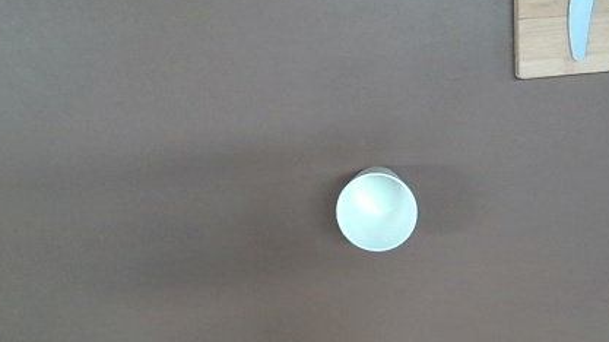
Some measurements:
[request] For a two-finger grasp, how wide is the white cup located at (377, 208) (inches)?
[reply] around 3.1 in
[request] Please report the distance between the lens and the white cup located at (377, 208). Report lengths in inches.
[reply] around 22.6 in
